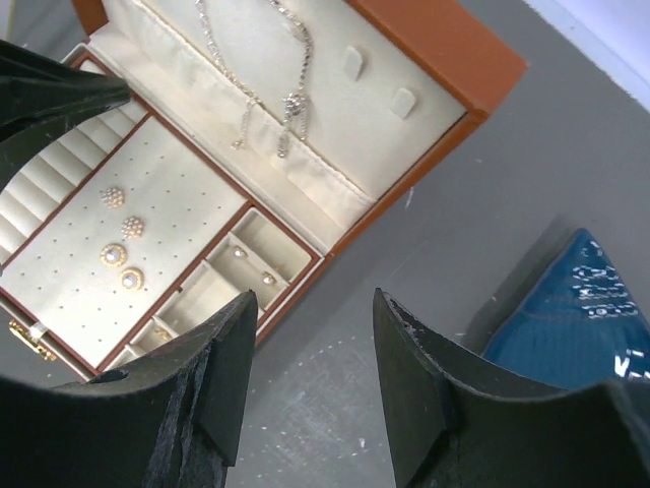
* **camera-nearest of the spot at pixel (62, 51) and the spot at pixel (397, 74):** the spot at pixel (397, 74)
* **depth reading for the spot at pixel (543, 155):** 13.7 inches
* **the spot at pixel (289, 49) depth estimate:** 6.8 inches
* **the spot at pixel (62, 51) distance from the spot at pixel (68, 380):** 10.7 inches
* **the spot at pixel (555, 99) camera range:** 13.9 inches
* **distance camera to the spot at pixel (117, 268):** 10.3 inches
